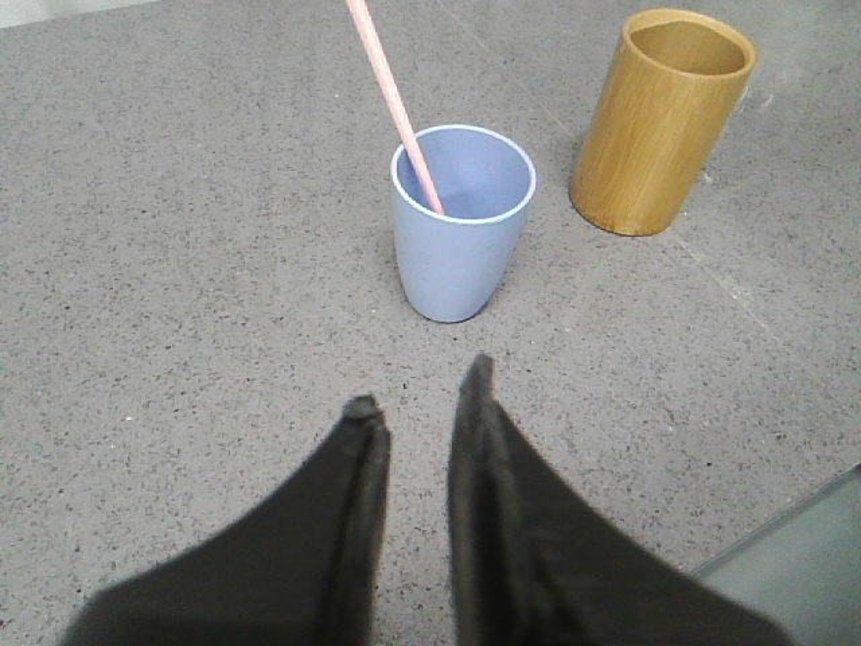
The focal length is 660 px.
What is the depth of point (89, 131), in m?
0.515
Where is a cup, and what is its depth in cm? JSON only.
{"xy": [452, 255], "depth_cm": 35.3}
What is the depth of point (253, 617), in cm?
5.9
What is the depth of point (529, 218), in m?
0.488
